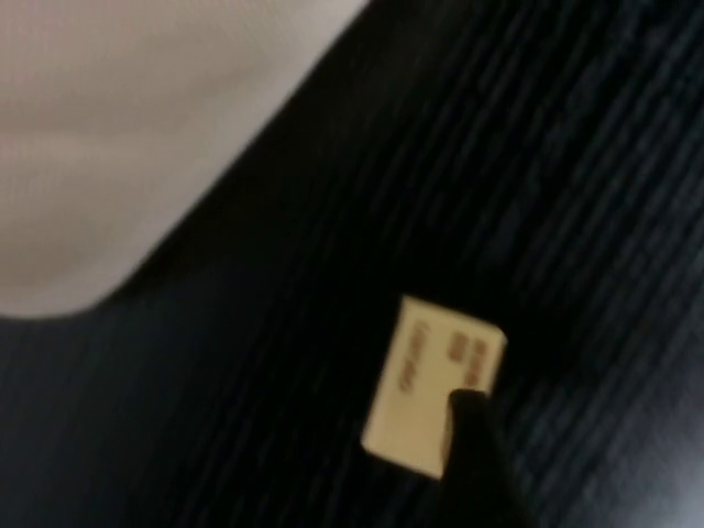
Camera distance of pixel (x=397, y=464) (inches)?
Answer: about 5.9 in
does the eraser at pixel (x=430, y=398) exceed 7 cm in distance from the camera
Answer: yes
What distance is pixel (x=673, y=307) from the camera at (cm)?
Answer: about 14.2 cm
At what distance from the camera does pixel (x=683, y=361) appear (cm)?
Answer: about 14.2 cm
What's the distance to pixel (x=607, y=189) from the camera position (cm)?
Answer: about 14.2 cm
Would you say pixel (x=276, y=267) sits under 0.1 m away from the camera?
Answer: no
